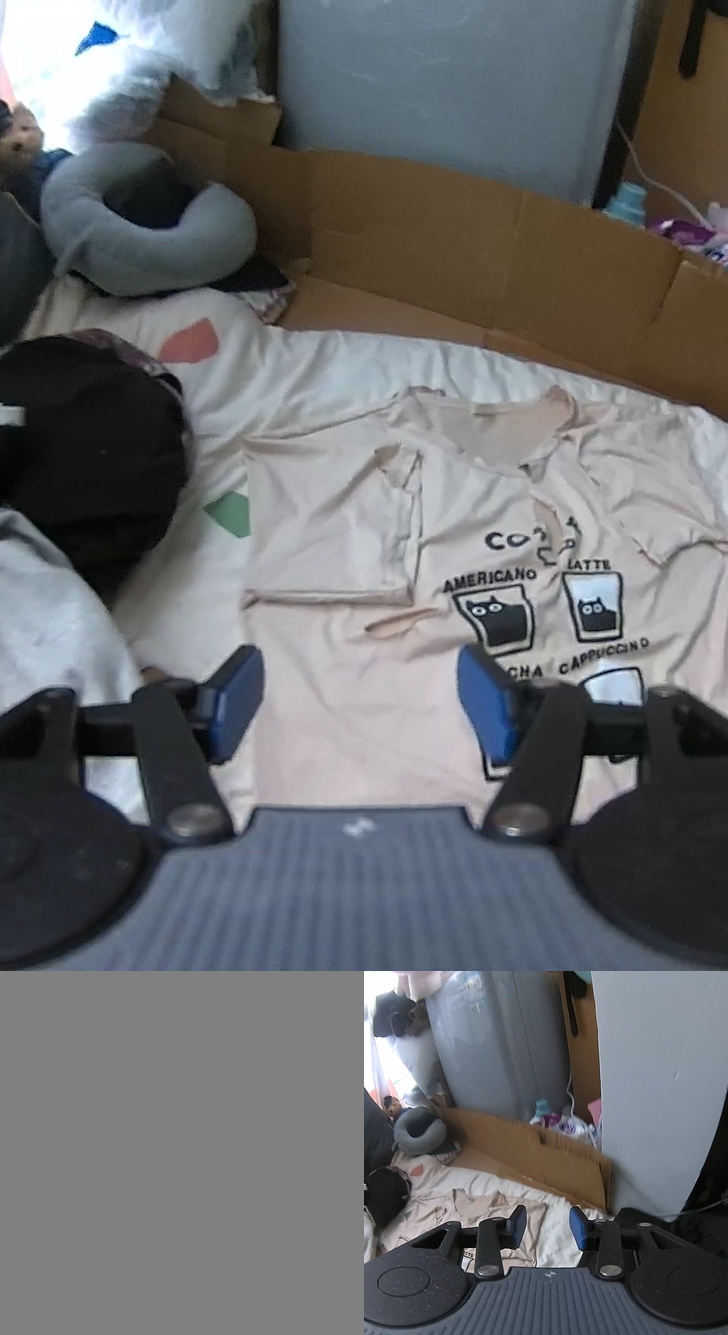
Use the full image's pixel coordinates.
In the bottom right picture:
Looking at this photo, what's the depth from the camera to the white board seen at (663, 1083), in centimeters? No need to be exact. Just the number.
31
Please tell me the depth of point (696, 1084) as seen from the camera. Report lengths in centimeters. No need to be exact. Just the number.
27
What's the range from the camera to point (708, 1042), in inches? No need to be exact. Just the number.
9
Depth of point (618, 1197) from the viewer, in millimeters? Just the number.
549
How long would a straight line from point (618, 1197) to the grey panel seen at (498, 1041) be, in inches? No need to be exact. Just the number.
23
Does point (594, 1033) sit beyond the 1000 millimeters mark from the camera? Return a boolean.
False
